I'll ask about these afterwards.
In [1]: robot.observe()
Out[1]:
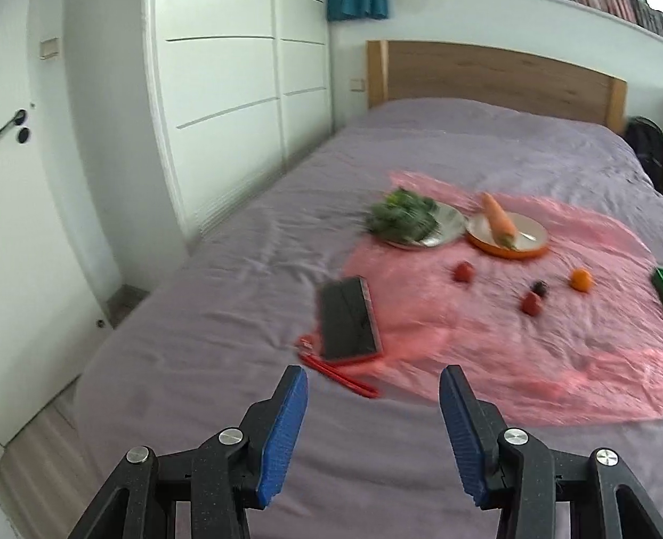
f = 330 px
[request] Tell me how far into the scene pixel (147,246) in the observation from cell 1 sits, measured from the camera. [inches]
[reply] 43.3
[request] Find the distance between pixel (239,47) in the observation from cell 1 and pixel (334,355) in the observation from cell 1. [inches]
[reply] 47.4
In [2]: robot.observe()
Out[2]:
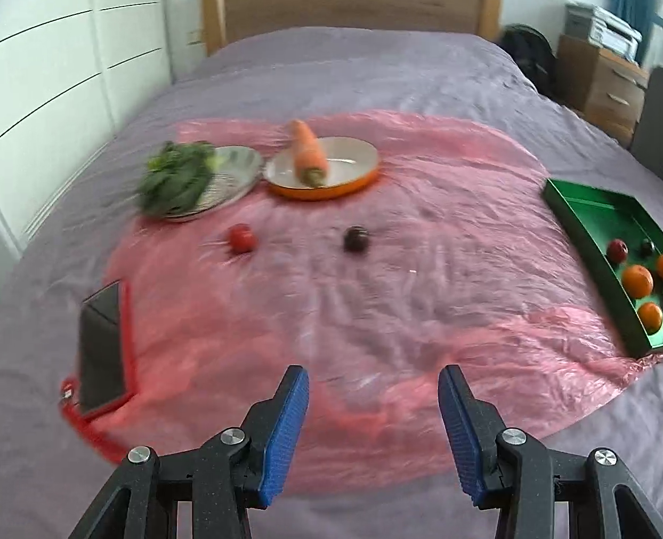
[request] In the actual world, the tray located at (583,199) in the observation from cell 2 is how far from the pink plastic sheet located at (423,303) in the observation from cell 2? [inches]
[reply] 14.8
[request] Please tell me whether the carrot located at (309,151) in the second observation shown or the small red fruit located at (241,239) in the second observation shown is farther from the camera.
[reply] carrot
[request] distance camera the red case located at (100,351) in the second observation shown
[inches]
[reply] 10.7
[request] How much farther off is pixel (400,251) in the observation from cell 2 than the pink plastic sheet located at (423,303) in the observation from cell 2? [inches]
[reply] 1.9
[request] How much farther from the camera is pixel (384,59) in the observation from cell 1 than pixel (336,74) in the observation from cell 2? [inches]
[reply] 28.2
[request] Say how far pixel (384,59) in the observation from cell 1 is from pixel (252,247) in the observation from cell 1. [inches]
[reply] 63.5
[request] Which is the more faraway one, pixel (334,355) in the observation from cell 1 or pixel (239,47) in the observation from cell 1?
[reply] pixel (239,47) in the observation from cell 1
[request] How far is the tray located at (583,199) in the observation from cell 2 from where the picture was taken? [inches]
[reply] 16.1
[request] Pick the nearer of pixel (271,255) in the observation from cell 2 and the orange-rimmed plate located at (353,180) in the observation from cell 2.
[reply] pixel (271,255) in the observation from cell 2
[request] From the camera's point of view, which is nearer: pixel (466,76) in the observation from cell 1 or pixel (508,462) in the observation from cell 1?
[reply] pixel (508,462) in the observation from cell 1
